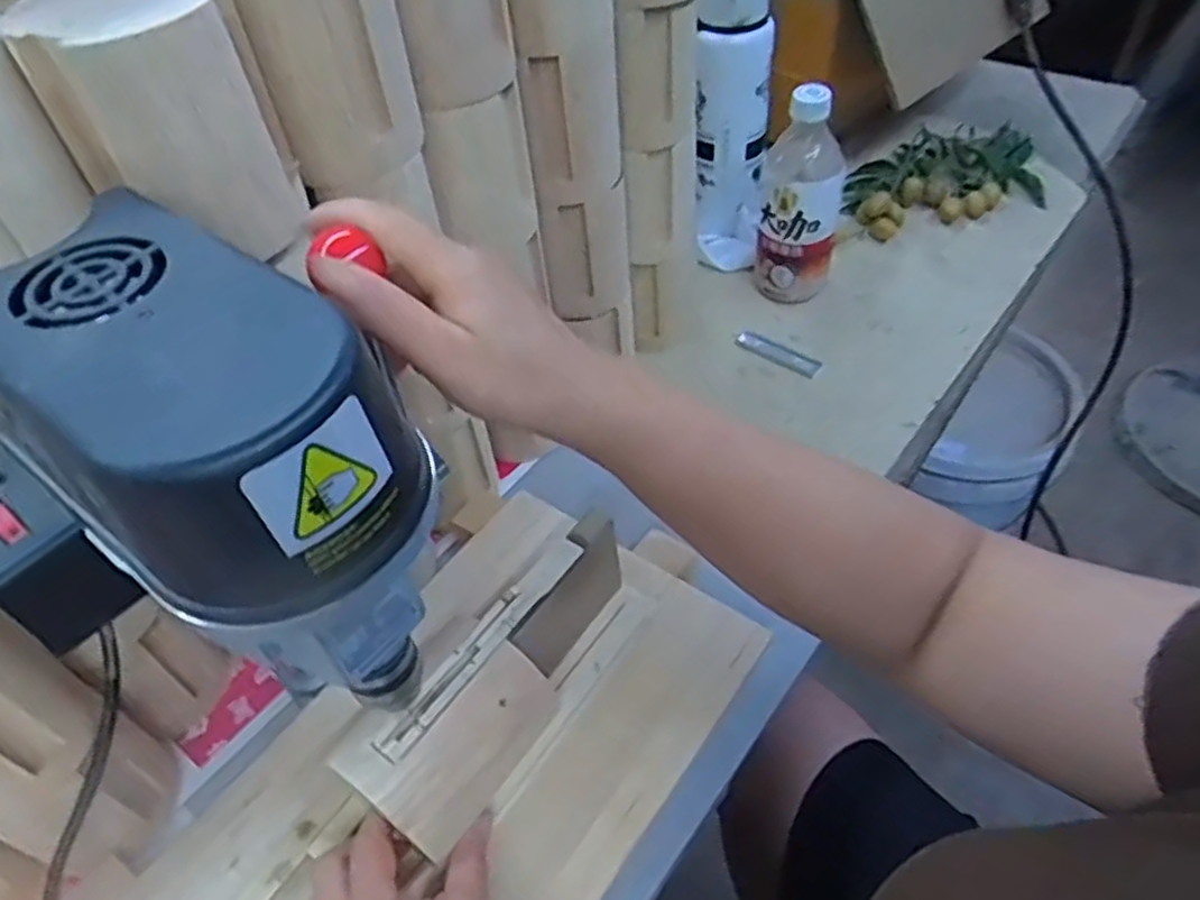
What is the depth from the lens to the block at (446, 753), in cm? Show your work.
Edges: (518, 648), (379, 814)
Actual size across the line of sight ~ 10.8 cm
Size in the image = sqrt((518 - 379)**2 + (814 - 648)**2) = 217 px
Focal length ~ 810 px
Depth = focal length * actual size / size in the image = 810 * 10.8 / 217 = 40.3 cm
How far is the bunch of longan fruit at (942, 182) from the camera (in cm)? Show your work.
Edges: (842, 193), (1034, 152)
Actual size across the line of sight ~ 20.6 cm
Size in the image = sqrt((1034 - 842)**2 + (193 - 152)**2) = 196 px
Depth = focal length * actual size / size in the image = 810 * 20.6 / 196 = 85.1 cm
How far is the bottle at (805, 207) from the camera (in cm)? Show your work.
Edges: (815, 82), (786, 304)
Actual size across the line of sight ~ 19.4 cm
Size in the image = sqrt((815 - 786)**2 + (304 - 82)**2) = 224 px
Depth = focal length * actual size / size in the image = 810 * 19.4 / 224 = 70.2 cm
